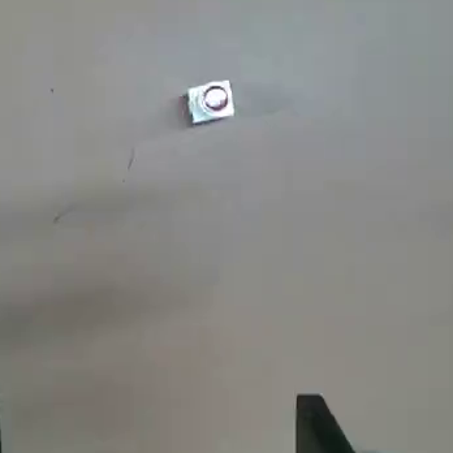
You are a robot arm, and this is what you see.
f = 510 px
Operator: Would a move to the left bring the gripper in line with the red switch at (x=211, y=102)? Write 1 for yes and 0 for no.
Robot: 0
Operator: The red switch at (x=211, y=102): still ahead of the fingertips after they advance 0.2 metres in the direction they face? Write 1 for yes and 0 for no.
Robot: 1
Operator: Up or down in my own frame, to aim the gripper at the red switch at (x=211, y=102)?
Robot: up
